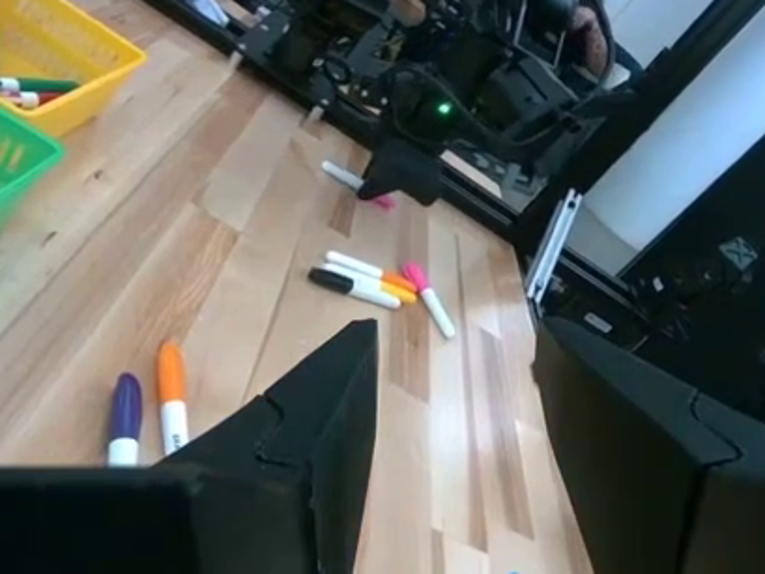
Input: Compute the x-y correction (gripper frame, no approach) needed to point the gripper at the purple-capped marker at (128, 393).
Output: left by 14.6 centimeters; down by 11.2 centimeters
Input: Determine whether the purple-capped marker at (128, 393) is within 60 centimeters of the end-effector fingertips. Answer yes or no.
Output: yes
